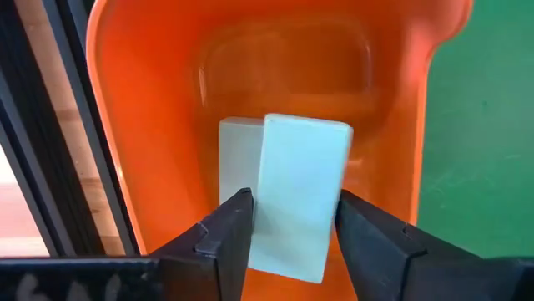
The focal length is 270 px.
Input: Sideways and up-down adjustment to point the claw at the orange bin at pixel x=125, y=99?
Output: 2.3 inches to the left and 1.6 inches up.
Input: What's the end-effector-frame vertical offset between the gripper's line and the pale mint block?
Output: 0.5 inches up.
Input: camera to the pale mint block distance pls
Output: 3.6 inches.
